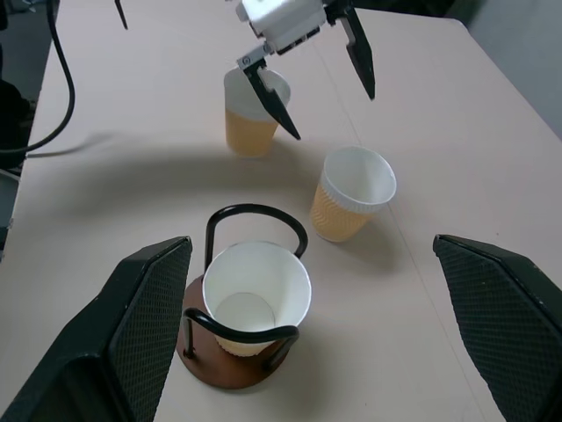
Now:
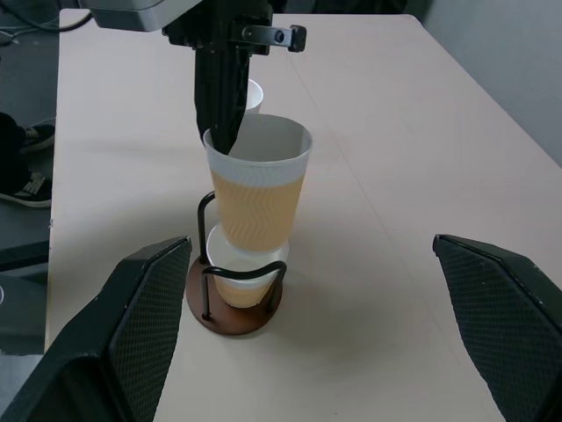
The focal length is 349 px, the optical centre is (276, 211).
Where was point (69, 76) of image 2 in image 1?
[68, 44]
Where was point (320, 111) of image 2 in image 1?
[351, 115]
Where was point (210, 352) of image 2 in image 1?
[191, 405]
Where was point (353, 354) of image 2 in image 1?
out of view
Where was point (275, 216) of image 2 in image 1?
moved
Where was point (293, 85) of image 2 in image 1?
[322, 83]
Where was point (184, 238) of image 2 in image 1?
on the gripper
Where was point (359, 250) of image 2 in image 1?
[386, 287]
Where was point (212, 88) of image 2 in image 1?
moved
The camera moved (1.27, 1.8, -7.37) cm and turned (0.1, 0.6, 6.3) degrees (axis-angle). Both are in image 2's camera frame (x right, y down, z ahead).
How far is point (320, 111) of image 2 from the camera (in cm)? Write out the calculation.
In image 1: (351, 115)
Lens distortion: small
With the camera's turn undone = (351, 115) rotated by (-0.1, -0.6, -6.3) degrees = (336, 108)
Parallax in x = 336 - 320 = 16 px
Pixels from centre = 336 - 276 = 60 px
Depth = (focal length × move right - pixels from centre × move ahead) / parallax = (349 × 1.27 - 60 × (-7.37)) / 16 = (443.23 - (-442.2)) / 16 = 885.43 / 16 = 55.3 cm
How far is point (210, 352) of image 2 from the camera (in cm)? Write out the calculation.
In image 1: (191, 405)
Lens distortion: small
With the camera's turn undone = (191, 405) rotated by (-0.1, -0.6, -6.3) degrees = (209, 415)
Parallax in y = 415 - 352 = 63 px
Pixels from centre = 415 - 211 = 204 px
Depth = (focal length × move down - pixels from centre × move ahead) / parallax = (349 × 1.8 - 204 × (-7.37)) / 63 = (628.2 - (-1503.48)) / 63 = 2131.68 / 63 = 33.8 cm
